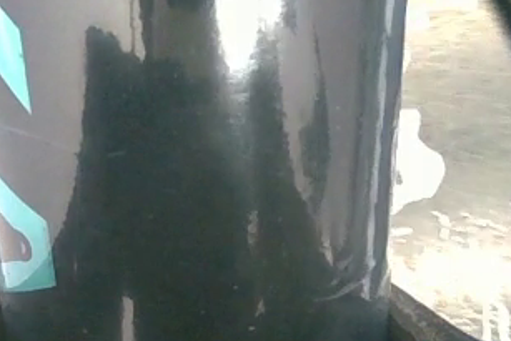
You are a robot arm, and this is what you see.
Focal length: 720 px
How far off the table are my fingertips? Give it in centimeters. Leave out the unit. 9.3
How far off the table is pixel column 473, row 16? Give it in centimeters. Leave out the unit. 0.0
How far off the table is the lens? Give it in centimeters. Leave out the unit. 23.7
